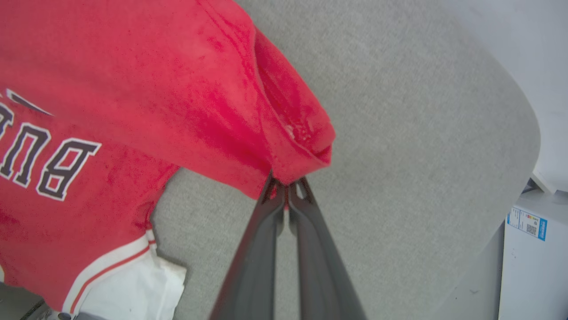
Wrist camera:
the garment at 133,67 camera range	165 millimeters
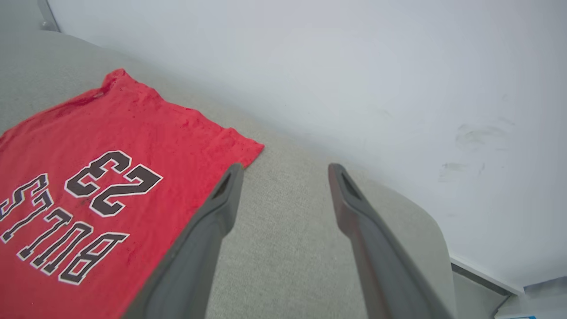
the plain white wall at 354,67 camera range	459 millimeters
